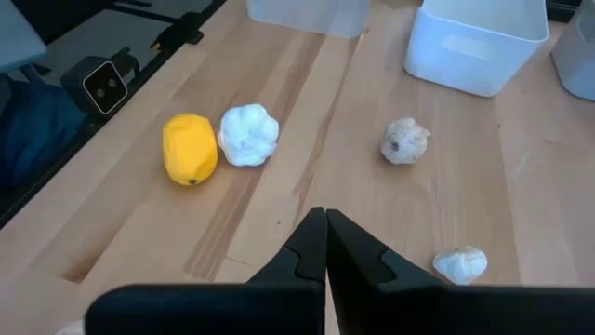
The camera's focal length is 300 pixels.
Prompt: To narrow the gap between the yellow lemon and the garlic bulb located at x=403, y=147 by nudging only the garlic bulb, which side of the garlic bulb do you touch, left or right, in the camera's view?
Response: Right.

Prompt: Filling the blank in 'the garlic bulb is to the ___ of the yellow lemon', which word makes it true, right or left?
Response: Right.

